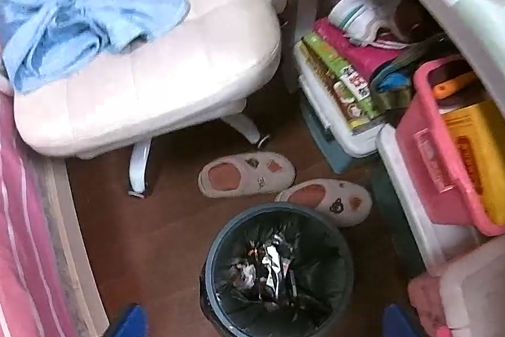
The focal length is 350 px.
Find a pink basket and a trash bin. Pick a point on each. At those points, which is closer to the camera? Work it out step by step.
Pink basket: pixel (436, 169), depth ≈ 45.8 cm
Trash bin: pixel (277, 278), depth ≈ 77.9 cm
Compare the depths: 45.8 < 77.9
Closer to the camera: pink basket
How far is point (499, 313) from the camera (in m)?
0.37
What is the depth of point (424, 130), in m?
0.46
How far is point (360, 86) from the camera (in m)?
0.66
